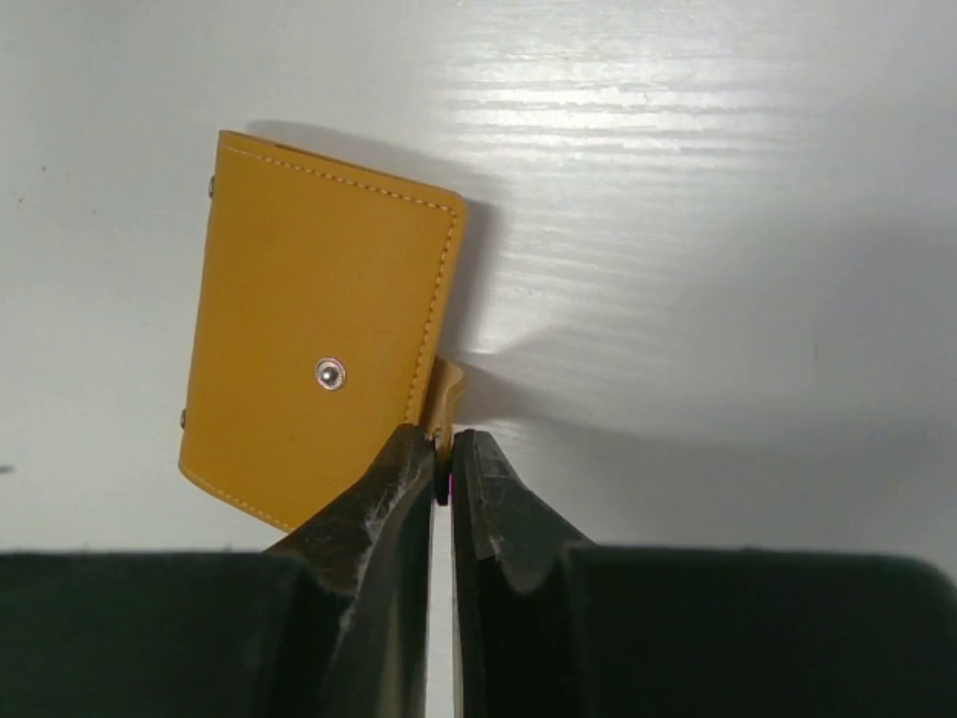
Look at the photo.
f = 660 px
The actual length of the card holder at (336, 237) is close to 102 mm.
